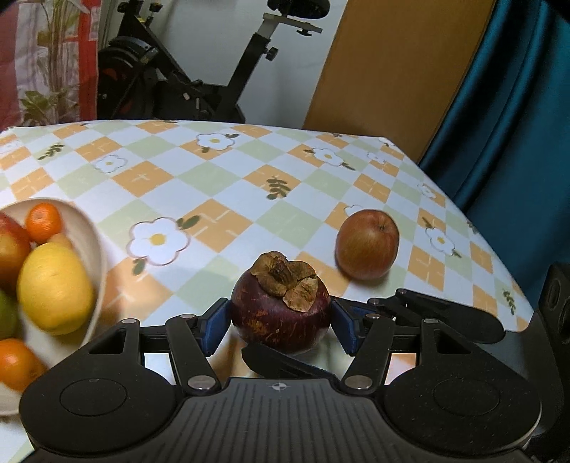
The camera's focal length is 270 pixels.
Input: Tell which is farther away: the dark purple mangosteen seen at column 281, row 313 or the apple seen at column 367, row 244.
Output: the apple
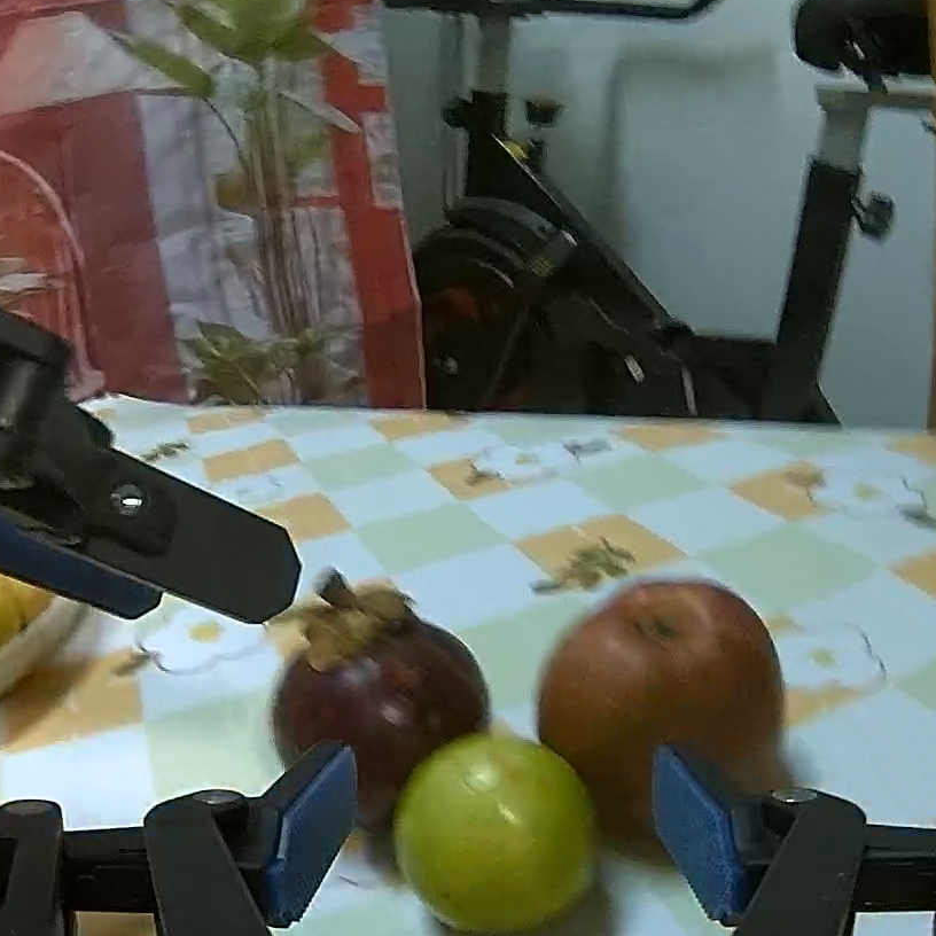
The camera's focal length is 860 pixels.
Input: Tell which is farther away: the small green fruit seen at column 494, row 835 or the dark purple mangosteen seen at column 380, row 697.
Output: the dark purple mangosteen
